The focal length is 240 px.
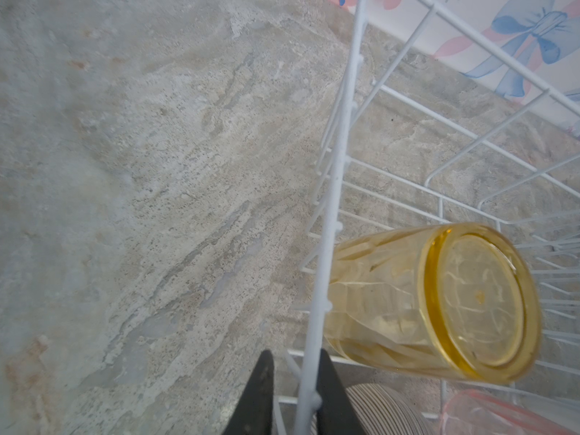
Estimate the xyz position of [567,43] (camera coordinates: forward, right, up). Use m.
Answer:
(0.340, 0.388, 0.228)

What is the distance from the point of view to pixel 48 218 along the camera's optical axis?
0.156 meters

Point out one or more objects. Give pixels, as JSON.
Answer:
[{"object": "yellow tumbler", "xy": [441, 301]}, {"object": "bowl", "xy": [376, 410]}]

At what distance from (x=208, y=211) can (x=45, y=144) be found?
0.362 feet

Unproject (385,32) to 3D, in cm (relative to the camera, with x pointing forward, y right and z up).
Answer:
(32.7, 12.8, 22.9)

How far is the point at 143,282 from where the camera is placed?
0.532ft

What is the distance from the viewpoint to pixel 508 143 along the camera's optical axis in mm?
352

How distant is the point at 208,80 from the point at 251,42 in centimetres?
6.5

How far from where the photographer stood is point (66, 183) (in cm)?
16.4

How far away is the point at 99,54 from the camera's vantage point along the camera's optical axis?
19.4 cm

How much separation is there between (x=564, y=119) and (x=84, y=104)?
0.714 metres

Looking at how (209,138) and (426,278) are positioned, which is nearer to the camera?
(426,278)

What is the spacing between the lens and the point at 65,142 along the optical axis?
17.0cm

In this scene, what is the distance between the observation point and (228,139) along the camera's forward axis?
0.209 meters

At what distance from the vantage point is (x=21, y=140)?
0.162 meters

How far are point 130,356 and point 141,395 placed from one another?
2.2cm

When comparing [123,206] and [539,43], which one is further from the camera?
[539,43]

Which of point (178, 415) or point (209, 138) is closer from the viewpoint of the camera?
point (178, 415)
